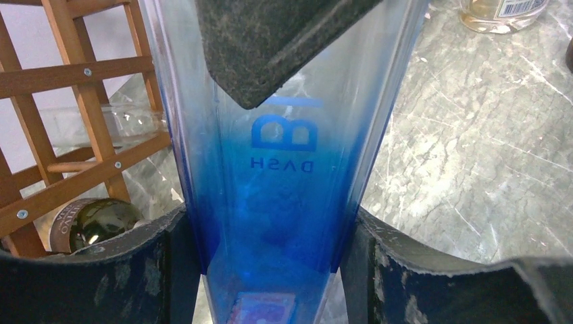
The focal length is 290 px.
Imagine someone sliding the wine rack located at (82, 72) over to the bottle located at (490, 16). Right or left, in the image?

right

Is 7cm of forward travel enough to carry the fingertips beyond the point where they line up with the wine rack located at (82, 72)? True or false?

false

